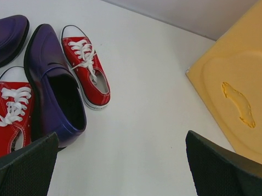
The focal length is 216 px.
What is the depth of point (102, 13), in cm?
71.4
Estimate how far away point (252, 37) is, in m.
0.521
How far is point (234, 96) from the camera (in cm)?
61.2
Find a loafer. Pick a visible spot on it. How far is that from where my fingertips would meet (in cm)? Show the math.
Where the fingertips would meet: at (120, 135), depth ~ 14.9 cm
Loafer: at (53, 85), depth ~ 42.3 cm
Forward = object depth - fingertip depth = 42.3 - 14.9 = 27.4 cm
Right of the fingertips ~ -13.4 cm
Down from the fingertips ~ -6.3 cm
Distance = sqrt(forward**2 + right**2 + down**2) = sqrt(27.4**2 + (-13.4)**2 + (-6.3)**2) = 31.1 cm
